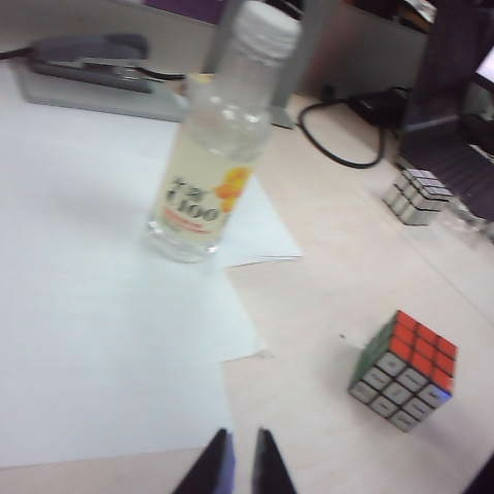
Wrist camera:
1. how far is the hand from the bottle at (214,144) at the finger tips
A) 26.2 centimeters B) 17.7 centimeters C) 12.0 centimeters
A)
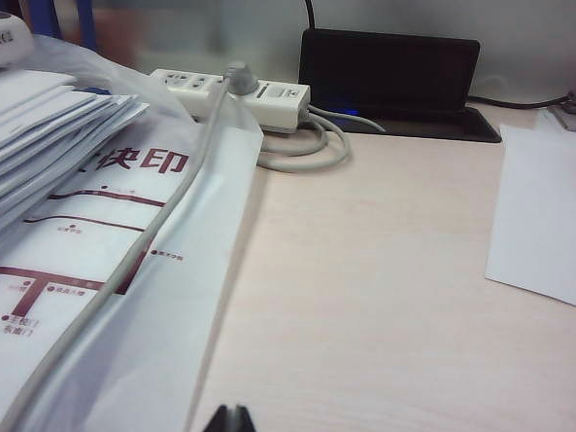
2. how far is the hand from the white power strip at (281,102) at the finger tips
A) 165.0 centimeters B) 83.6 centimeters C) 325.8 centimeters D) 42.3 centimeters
D)
